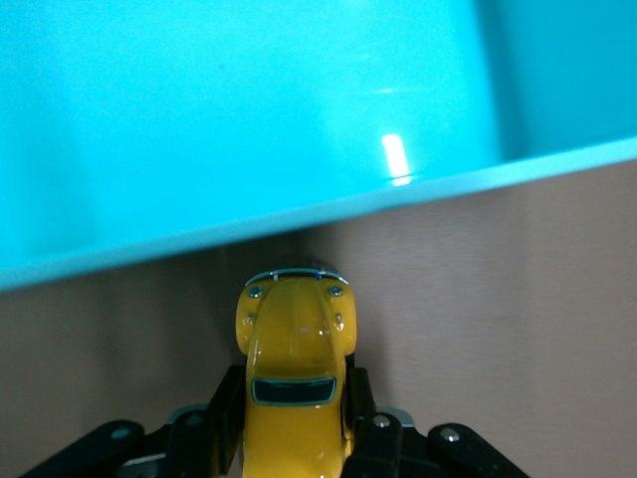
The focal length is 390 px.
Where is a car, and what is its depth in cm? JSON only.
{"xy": [295, 323], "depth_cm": 14.0}
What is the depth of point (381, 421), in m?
0.115
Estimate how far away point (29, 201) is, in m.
0.169
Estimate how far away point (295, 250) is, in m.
0.171
